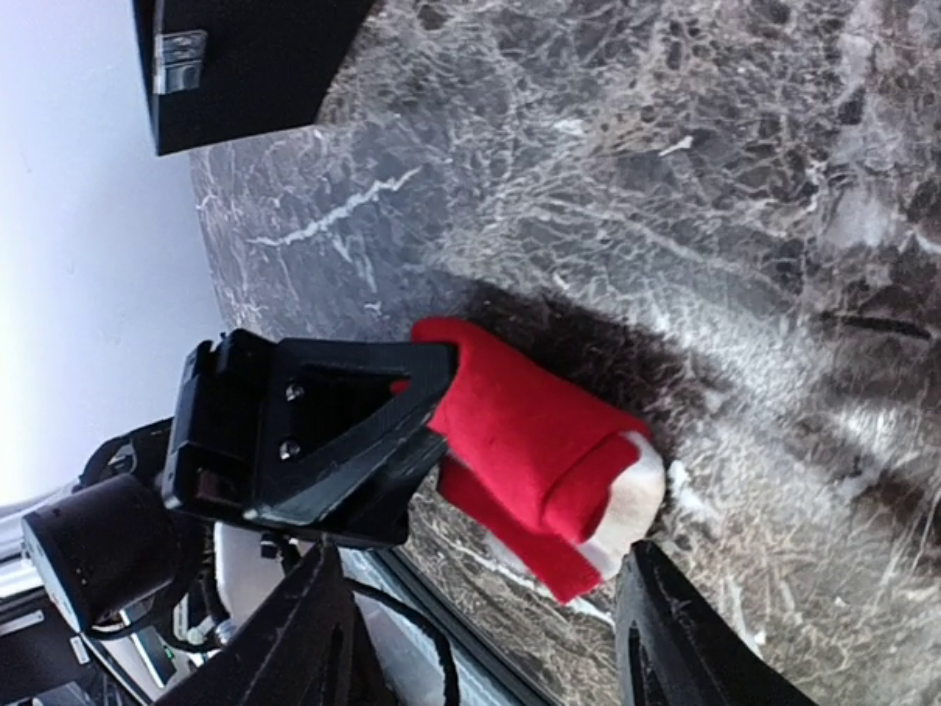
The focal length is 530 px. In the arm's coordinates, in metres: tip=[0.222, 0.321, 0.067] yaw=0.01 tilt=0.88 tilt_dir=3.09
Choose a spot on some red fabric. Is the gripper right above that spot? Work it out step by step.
Red fabric: at (540, 448)
Spot straight below the gripper: (632, 506)
Error right in the picture: about -0.017 m
Error up in the picture: about 0.016 m
Picture right, in the arm's axes = (cos(yaw), sin(yaw)) = (cos(0.01), sin(0.01)) = (1.000, 0.010)
Picture up, in the arm's axes = (-sin(yaw), cos(yaw)) = (-0.010, 1.000)
Move = error right * picture right + error up * picture up = -0.017 * (1.000, 0.010) + 0.016 * (-0.010, 1.000) = (-0.017, 0.016) m
Target = tip + move = (0.222, 0.321) + (-0.017, 0.016) = (0.205, 0.337) m
Distance to move = sqrt((-0.017)^2 + 0.016^2) = 0.023 m
Lined up (within 0.02 m)? 0.023 >= 0.02, so no
